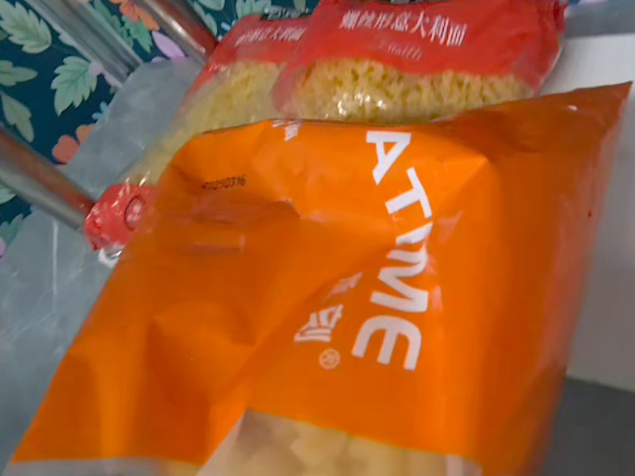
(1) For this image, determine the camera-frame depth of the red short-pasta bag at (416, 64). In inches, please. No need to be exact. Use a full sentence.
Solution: The range from the camera to the red short-pasta bag at (416, 64) is 12 in.
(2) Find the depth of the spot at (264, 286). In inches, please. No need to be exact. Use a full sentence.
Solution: Along the camera's viewing axis, the spot at (264, 286) is 6 in out.
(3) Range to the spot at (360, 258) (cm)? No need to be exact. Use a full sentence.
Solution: The camera is separated from the spot at (360, 258) by 15 cm.
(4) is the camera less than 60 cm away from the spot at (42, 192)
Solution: yes
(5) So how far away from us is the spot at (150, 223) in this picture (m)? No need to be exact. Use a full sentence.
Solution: Measured from the camera, the spot at (150, 223) is 0.19 m away.
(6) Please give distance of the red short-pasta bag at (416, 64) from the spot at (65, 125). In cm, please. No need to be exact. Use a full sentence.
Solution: The spot at (65, 125) lies at a distance from the red short-pasta bag at (416, 64) of about 64 cm.
